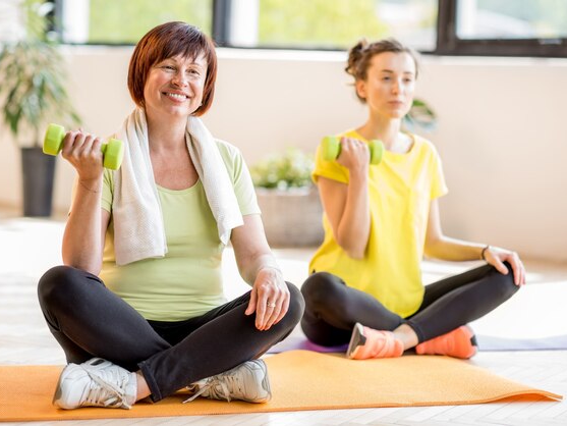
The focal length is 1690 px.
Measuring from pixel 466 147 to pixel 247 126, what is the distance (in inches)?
55.3

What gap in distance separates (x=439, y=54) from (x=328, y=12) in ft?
5.19

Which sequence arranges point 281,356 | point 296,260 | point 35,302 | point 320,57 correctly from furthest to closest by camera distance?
point 320,57
point 296,260
point 35,302
point 281,356

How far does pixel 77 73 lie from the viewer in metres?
9.77

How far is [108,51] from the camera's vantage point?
9.67 meters

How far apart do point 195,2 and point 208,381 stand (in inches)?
258

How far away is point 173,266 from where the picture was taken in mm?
3574

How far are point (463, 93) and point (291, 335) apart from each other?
3544mm

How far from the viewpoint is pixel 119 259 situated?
3508 millimetres

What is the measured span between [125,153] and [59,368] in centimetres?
66

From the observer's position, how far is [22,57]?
9567 millimetres

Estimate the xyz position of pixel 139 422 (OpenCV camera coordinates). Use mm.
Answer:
(-275, 401, 3234)

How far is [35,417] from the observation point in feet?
10.6

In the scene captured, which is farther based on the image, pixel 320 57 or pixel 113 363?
pixel 320 57

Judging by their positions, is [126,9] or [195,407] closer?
[195,407]

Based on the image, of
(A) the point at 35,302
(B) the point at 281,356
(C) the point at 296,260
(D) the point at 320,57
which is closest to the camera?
(B) the point at 281,356

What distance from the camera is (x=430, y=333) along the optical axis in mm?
4336

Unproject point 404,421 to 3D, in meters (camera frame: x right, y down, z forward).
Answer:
(0.24, 0.41, 3.34)

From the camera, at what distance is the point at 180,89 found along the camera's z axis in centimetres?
349

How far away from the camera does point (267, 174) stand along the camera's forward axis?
26.3ft

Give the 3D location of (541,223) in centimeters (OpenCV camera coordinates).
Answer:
(119, 5, 780)

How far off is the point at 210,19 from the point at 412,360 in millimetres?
5615

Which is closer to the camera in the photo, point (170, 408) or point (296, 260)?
point (170, 408)
